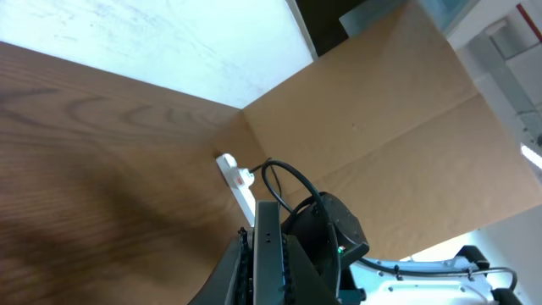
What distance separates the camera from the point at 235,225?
0.668 meters

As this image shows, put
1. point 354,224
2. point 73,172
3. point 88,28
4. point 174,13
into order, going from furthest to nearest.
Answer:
point 174,13 > point 88,28 > point 73,172 > point 354,224

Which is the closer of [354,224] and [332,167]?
[354,224]

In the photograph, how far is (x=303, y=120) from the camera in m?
1.126

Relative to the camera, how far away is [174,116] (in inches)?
26.61

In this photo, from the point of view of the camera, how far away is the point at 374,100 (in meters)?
1.038

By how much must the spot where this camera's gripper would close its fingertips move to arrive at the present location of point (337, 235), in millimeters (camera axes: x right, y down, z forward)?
(59, 41, 154)

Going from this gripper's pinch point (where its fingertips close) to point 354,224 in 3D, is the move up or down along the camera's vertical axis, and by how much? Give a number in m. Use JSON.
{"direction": "down", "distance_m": 0.043}

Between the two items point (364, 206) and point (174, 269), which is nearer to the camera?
point (174, 269)

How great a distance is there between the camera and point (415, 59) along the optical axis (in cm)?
98.8

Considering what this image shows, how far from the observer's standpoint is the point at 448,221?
963 mm

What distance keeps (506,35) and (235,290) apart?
3.443 metres

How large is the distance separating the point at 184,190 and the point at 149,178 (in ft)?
0.289

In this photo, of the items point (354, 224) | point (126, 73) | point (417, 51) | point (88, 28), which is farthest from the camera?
point (417, 51)

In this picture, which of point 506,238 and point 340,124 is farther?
point 506,238

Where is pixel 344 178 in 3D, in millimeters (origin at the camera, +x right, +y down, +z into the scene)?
(279, 98, 1083)

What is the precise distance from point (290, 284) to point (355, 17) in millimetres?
1162

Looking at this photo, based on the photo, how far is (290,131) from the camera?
3.749 ft

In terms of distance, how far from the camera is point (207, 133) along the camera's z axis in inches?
31.33

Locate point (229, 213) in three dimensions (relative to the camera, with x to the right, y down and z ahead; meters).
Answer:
(-0.108, 0.146, 0.674)

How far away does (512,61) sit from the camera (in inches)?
101.10

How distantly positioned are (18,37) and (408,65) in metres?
1.059

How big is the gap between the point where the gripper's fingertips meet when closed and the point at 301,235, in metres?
0.169

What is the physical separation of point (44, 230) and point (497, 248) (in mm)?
3078

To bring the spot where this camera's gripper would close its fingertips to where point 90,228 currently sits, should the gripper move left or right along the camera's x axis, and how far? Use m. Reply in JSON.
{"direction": "left", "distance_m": 0.230}

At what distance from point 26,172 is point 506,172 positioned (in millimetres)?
1225

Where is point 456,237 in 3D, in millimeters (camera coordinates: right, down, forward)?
(663, 304, 983)
